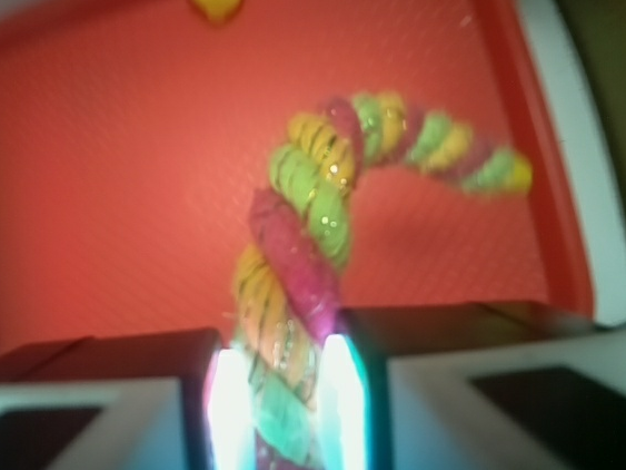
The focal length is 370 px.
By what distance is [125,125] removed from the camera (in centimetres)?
21.4

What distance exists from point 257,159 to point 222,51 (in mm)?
71

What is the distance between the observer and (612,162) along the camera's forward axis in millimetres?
217

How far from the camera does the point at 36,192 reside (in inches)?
8.41

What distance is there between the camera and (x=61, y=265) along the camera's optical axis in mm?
212

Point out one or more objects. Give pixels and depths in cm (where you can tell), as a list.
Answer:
- tray (90, 178): 21.3 cm
- rope (307, 212)

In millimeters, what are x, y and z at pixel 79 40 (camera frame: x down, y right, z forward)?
(-126, -151, 216)

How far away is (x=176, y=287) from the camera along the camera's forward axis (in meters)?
0.211

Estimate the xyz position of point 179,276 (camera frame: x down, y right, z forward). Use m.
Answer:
(0.025, -0.078, 0.211)

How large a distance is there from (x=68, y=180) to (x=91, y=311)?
83 millimetres

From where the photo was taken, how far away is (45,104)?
21.5 centimetres

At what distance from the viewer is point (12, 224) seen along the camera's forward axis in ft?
0.700

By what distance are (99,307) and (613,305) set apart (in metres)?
0.308

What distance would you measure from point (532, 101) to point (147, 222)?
229 mm

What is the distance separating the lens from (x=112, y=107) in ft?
0.704
